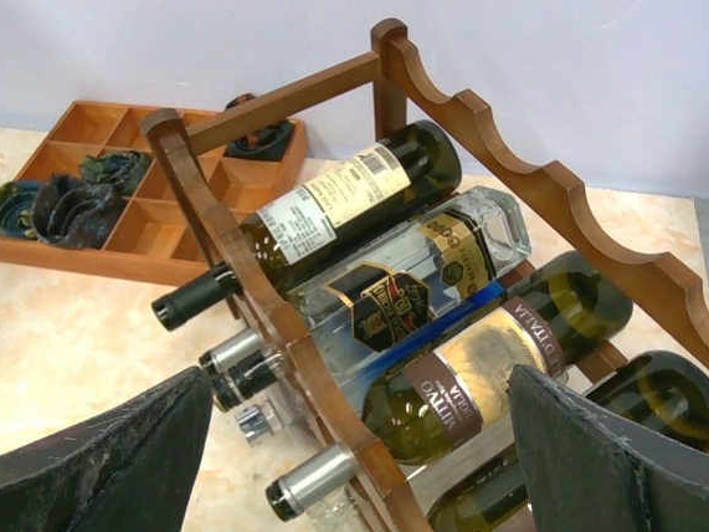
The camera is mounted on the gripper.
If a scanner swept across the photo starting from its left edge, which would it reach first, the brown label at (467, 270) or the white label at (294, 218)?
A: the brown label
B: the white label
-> B
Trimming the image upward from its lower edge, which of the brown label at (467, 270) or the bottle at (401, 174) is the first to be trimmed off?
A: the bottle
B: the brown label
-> B
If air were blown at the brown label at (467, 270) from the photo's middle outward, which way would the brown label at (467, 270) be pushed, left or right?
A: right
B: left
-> A
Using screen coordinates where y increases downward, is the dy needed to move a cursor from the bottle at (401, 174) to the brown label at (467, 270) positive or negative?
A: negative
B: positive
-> B
